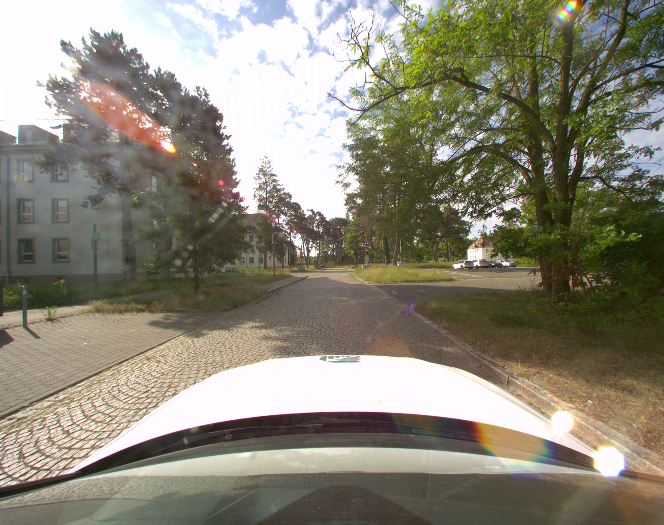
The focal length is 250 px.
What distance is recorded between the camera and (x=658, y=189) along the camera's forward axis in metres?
6.61

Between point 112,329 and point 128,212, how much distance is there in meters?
16.8

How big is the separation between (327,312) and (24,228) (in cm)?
3071

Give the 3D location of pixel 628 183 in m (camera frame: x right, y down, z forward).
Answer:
(8.55, -2.24, 7.29)

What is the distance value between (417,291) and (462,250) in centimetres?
389

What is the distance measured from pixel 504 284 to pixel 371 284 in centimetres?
801

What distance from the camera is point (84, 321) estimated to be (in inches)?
291

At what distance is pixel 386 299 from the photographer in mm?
10666

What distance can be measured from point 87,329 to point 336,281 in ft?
53.6

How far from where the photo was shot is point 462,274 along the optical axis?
24.2 meters

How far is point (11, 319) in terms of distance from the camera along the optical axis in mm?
7651

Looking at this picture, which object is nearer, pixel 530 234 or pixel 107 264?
pixel 530 234

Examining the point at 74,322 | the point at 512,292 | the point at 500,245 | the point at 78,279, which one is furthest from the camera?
the point at 78,279

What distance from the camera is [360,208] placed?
9.78 metres

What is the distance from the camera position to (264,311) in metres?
8.33

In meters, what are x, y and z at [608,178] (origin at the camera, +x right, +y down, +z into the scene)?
(8.69, -2.60, 7.96)

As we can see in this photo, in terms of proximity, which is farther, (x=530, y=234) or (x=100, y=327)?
(x=100, y=327)

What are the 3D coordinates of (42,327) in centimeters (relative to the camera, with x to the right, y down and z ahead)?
(-801, 178, 676)

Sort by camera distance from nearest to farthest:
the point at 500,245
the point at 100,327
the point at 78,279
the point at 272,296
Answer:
the point at 500,245
the point at 100,327
the point at 272,296
the point at 78,279

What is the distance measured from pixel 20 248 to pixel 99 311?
23193mm

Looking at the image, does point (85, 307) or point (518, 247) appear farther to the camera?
point (85, 307)

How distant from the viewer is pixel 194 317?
801 centimetres

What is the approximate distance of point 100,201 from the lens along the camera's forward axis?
853 inches
